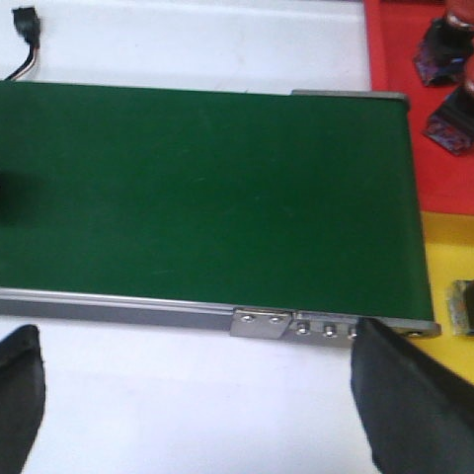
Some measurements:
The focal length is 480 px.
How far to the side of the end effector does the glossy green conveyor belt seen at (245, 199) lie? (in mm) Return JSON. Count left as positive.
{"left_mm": -26}
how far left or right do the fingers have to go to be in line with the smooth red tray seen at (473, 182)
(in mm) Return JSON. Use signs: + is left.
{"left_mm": -207}
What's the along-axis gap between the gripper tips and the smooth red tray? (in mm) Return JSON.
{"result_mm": 265}
